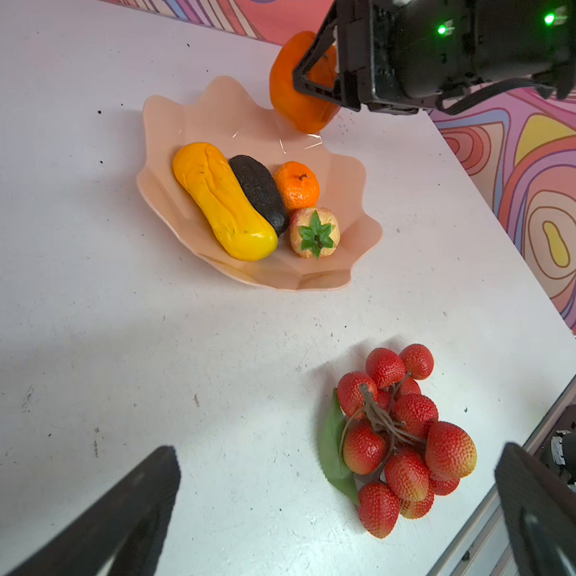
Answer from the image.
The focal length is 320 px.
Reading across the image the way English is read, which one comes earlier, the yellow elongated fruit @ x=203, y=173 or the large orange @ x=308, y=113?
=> The yellow elongated fruit
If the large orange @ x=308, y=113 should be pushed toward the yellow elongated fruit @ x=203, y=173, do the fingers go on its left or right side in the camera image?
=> Right
